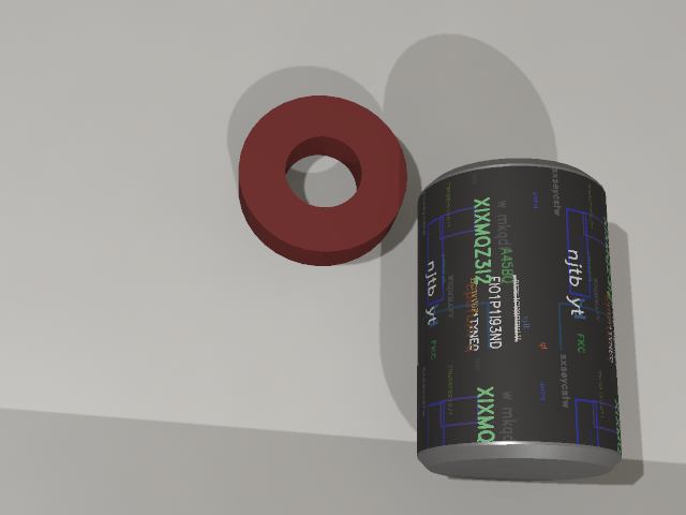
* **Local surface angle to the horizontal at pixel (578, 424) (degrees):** 19
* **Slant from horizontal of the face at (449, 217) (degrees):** 52
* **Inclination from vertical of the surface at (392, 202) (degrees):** 90
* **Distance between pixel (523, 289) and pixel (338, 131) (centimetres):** 11.7
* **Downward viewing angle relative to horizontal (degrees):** 70
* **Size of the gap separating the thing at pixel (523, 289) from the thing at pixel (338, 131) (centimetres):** 0.8
